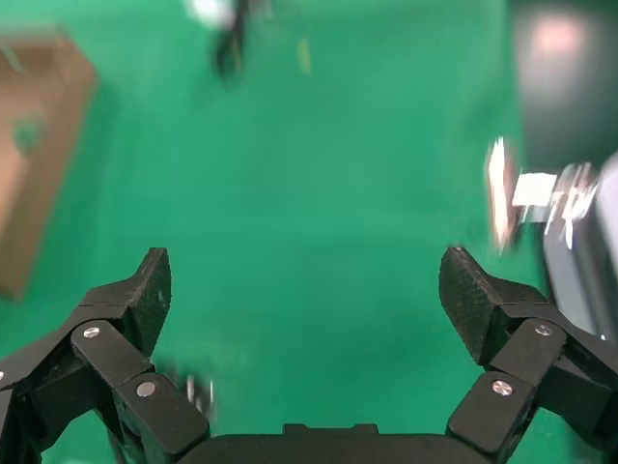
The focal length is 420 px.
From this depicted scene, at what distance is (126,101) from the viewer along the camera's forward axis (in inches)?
15.48

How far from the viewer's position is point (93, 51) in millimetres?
421

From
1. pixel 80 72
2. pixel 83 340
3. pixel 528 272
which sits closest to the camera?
pixel 83 340

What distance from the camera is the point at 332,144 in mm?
357

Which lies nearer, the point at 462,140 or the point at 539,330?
the point at 539,330

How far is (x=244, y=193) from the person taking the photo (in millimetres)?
348

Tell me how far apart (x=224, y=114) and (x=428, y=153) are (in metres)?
0.181

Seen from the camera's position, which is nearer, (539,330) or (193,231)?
(539,330)

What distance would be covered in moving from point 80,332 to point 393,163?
28.6 centimetres

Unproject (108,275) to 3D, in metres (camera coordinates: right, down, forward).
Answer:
(-0.165, 0.036, 0.333)

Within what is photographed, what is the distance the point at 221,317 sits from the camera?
31.4cm

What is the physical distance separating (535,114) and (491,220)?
0.335 feet

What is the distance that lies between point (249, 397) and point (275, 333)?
4.8cm

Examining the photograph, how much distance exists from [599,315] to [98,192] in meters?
0.399

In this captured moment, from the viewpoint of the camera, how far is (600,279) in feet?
0.993

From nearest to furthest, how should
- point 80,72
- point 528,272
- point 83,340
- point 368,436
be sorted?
1. point 368,436
2. point 83,340
3. point 528,272
4. point 80,72

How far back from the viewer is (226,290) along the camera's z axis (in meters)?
0.321

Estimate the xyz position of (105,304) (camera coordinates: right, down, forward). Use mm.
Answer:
(-57, 21, 114)

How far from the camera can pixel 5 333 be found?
12.72 inches

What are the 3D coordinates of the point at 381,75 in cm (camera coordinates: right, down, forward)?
(6.3, -13.7, 37.6)

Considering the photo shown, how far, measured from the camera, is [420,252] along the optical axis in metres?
0.319

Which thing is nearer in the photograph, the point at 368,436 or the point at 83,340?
the point at 368,436

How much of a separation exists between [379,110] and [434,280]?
0.499 feet
